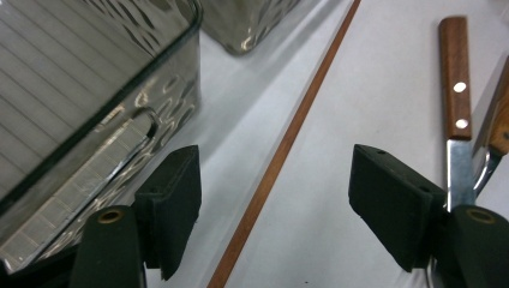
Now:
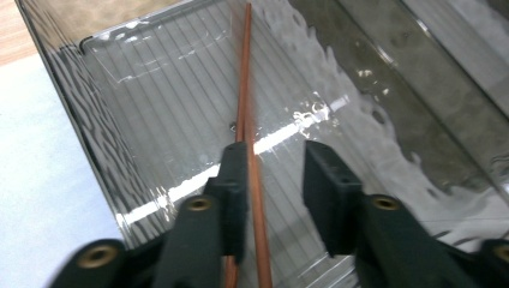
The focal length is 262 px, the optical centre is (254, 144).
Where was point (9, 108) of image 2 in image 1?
out of view
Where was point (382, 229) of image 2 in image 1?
on the gripper
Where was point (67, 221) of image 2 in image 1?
out of view
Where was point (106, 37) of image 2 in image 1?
out of view
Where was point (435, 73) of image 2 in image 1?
out of view
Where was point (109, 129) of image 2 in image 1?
out of view
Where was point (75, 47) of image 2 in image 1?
out of view
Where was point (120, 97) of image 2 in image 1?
out of view
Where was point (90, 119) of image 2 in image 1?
out of view
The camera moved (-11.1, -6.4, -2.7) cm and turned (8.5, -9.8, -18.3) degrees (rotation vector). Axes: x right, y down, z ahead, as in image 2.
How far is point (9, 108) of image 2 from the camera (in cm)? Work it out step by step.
In image 1: out of view, so can't triangulate
Depth ≈ 18.7 cm
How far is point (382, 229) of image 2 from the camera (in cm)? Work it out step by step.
In image 1: it moves with the camera, so can't triangulate
Depth ≈ 5.9 cm
